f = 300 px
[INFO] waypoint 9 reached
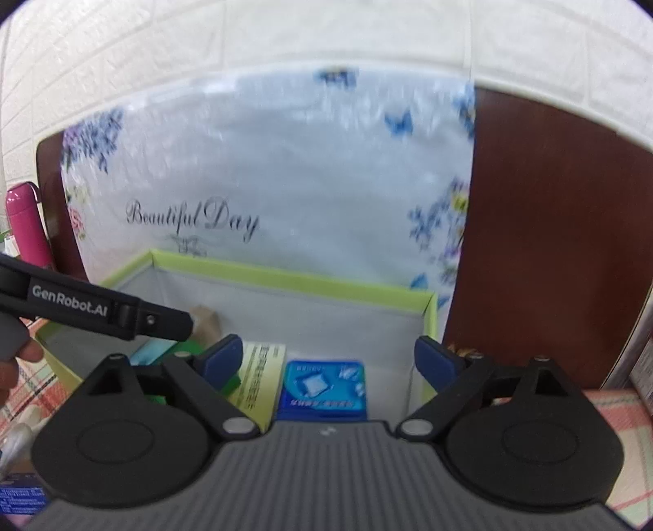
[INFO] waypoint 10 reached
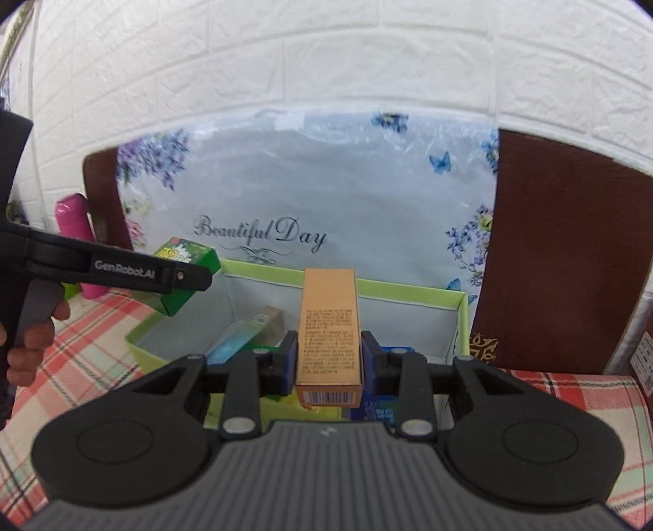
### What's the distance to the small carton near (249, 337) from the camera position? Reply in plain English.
Around 30.0 centimeters.

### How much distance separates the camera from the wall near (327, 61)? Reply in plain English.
It's about 24.2 centimeters away.

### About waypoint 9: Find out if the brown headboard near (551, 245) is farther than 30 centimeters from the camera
no

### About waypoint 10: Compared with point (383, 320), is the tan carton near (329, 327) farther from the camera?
no

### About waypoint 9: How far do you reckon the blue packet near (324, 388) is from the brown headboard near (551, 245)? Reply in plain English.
About 18.9 centimeters apart.

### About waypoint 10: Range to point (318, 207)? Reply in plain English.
About 28.6 centimeters from the camera.

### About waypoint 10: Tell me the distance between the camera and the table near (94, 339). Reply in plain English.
Estimated at 33.9 centimeters.

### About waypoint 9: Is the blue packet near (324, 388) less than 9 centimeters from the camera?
no

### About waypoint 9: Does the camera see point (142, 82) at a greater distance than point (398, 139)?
yes

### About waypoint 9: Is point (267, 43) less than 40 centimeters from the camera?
yes

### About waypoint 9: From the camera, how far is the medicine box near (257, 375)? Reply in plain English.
Estimated at 22.8 centimeters.

